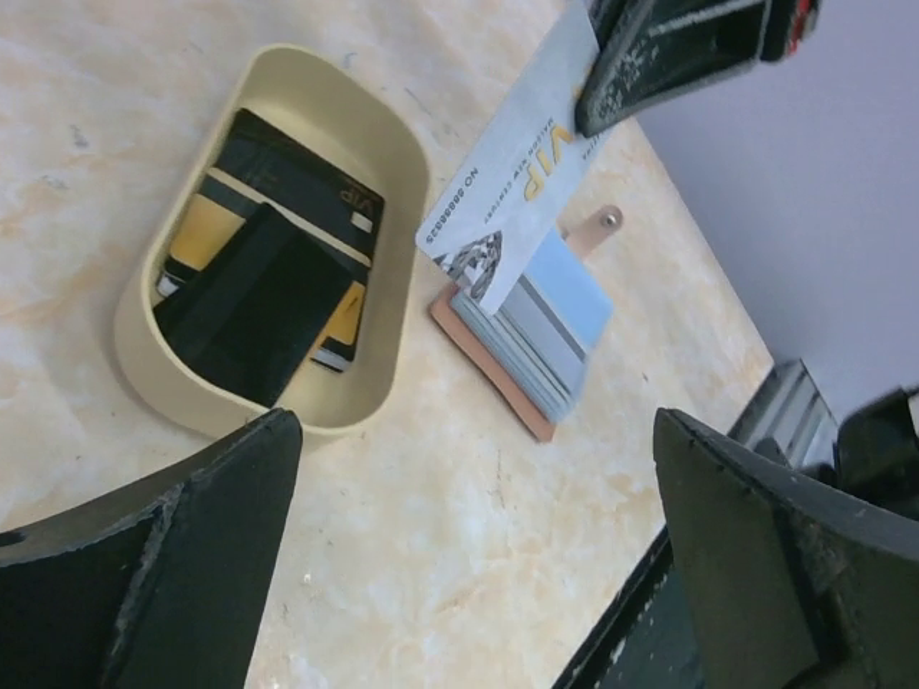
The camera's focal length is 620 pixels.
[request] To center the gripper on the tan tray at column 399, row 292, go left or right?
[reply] left
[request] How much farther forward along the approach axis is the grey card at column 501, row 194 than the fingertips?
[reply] 7.3 cm
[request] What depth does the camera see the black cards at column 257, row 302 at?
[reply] 25.7 cm
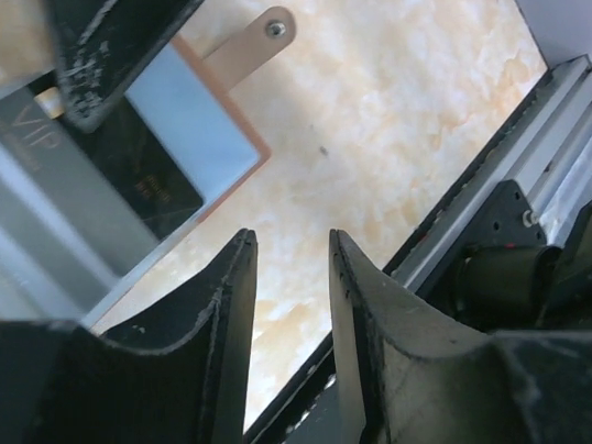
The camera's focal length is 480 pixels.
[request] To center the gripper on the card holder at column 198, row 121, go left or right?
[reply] left
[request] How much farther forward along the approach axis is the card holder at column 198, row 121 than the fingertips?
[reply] 9.5 cm
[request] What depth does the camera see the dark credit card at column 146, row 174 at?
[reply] 21.6 cm
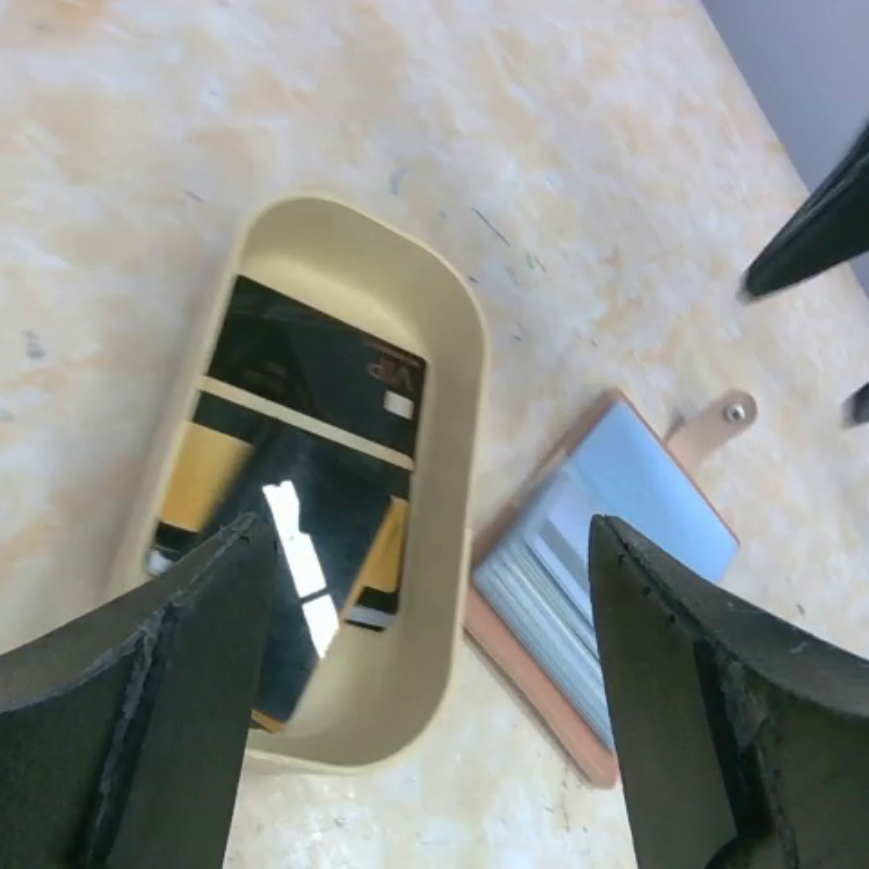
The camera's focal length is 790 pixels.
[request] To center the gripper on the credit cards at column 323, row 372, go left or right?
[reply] left
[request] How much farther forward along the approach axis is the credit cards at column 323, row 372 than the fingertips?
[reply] 12.6 cm
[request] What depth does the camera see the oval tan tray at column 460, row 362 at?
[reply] 31.1 cm
